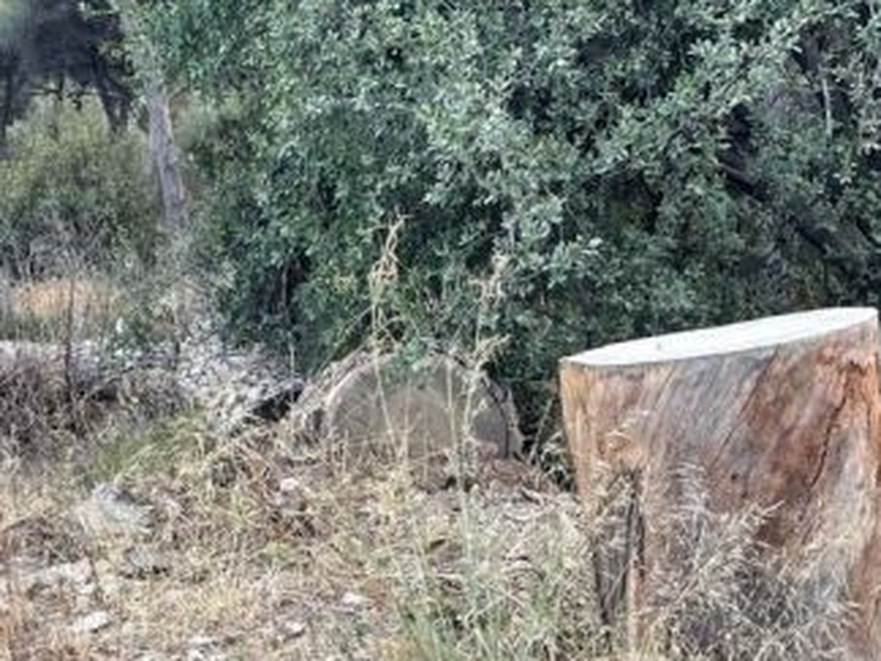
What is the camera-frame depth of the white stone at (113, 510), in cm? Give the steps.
Edges: (73, 511), (152, 510)
Actual span across the line of sight: about 23.6 cm
Apparent span = sqrt((152 - 73)^2 + (511 - 510)^2) = 79 px
Focal length: about 1550 px
Depth = focal length * actual span / apparent span = 1550 * 23.6 / 79 = 463.0 cm
